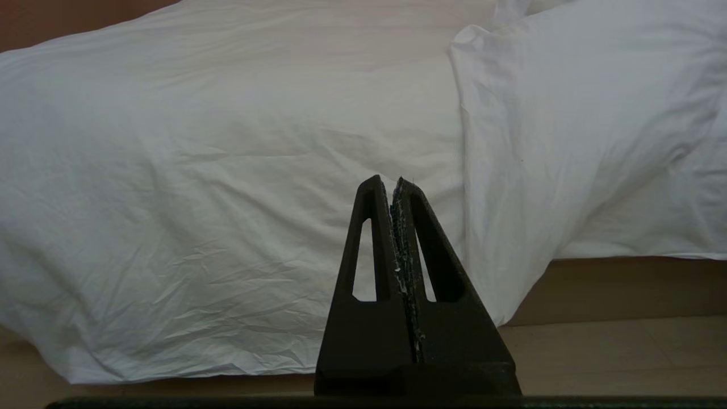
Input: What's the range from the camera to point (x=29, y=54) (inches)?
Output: Looks like 24.2 in.
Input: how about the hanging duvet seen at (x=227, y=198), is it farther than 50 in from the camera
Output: no
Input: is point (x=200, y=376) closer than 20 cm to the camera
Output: no
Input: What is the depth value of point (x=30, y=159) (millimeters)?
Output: Around 510 mm.
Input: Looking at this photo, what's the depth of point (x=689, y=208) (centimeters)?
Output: Roughly 58.3 cm from the viewpoint.
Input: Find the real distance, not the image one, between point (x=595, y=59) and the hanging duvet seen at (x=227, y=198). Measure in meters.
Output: It's about 0.554 m.
